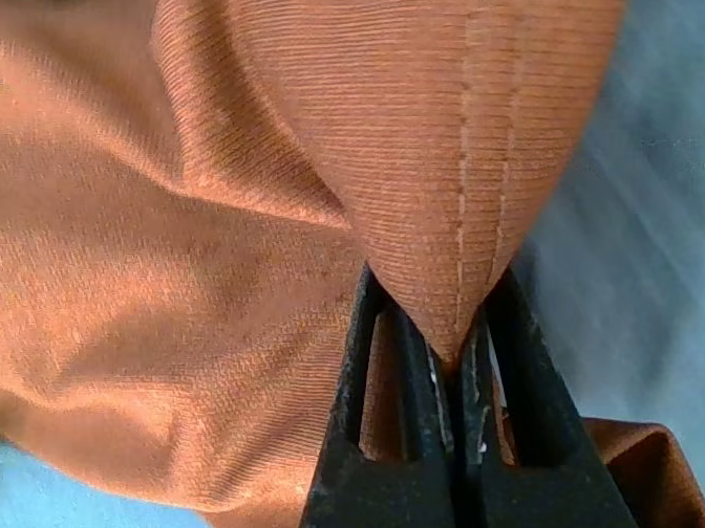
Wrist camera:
How far is the spot at (328, 360) from where the picture was taken? Answer in cm.

14.1 cm.

Give me the depth of the spot at (71, 245). Answer in cm.

14.9 cm.

Is the spot at (172, 483) less than 40 cm away from where the picture was taken? Yes or no?

Yes.

dist the spot at (234, 268) to the spot at (662, 322)? Answer in cm.

9.2 cm.

Camera-to-spot at (156, 345) range? Answer in cm.

15.1 cm.

camera to the spot at (662, 322) distance pls
Answer in cm.

14.2 cm.

Range to the spot at (60, 295)? Answer in cm.

15.2 cm.

How far back from the lens is the spot at (234, 268)? Answer in cm.

14.7 cm.

